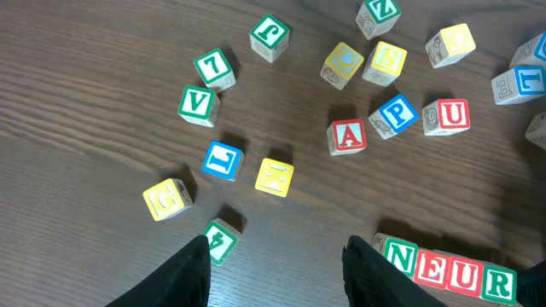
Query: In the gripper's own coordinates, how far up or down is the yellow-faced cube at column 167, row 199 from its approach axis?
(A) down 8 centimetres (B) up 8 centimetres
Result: A
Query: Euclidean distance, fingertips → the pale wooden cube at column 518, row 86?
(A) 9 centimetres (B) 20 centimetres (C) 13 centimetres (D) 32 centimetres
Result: D
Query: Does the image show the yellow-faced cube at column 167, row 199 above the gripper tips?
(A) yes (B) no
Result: A
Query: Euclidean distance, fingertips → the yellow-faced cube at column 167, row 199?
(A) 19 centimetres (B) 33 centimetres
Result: A
